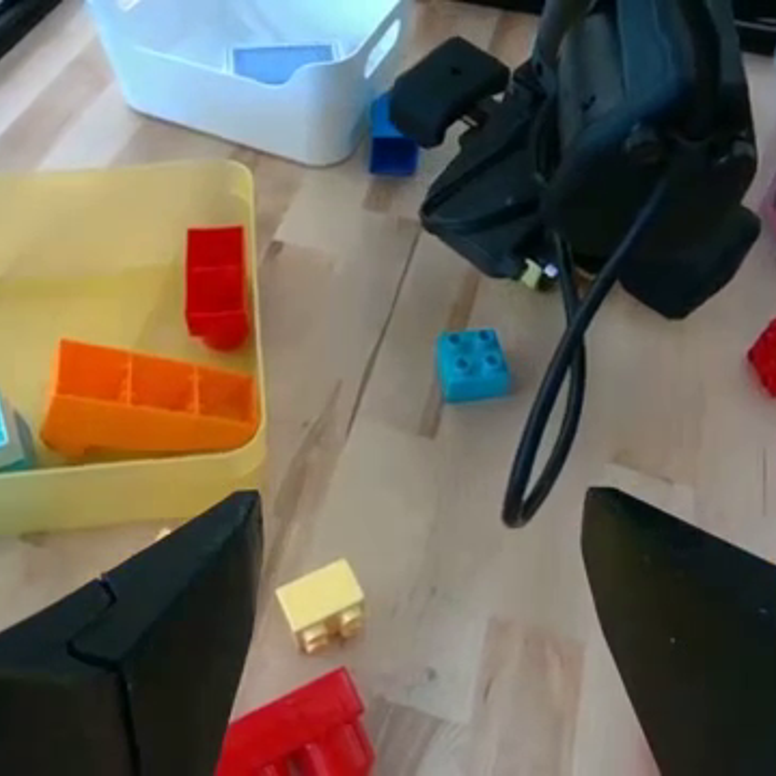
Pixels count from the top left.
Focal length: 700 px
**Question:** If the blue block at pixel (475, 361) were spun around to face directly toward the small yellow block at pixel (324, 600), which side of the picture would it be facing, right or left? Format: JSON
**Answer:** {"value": "left"}

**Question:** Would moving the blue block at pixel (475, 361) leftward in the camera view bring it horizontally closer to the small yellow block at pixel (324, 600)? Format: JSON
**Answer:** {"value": "yes"}

